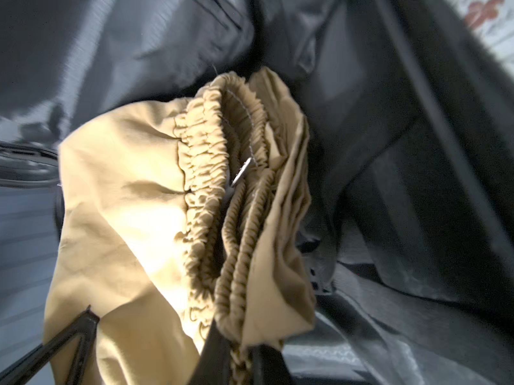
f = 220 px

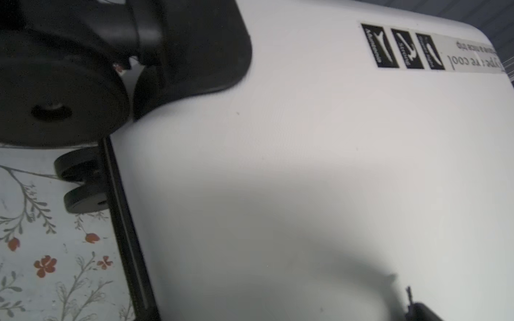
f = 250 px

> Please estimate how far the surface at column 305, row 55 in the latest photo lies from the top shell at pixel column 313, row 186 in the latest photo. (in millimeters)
59 mm or so.
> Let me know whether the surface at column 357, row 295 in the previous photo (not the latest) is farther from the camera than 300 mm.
No
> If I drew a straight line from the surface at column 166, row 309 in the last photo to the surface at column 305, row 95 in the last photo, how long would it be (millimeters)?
It's about 93 mm.
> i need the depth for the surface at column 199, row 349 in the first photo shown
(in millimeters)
It's 91 mm away.
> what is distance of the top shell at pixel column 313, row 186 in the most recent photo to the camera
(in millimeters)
Close to 96 mm.
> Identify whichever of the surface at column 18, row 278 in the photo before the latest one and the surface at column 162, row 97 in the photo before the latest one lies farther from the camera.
It's the surface at column 18, row 278 in the photo before the latest one.
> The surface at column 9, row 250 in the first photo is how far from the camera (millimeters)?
480 mm, roughly.
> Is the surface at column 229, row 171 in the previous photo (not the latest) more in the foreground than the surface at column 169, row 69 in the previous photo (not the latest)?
Yes
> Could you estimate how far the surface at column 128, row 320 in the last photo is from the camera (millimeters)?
248 mm from the camera.
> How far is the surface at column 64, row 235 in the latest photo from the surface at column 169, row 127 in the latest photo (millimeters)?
Just about 241 mm.
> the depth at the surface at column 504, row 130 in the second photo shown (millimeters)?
It's about 164 mm away.
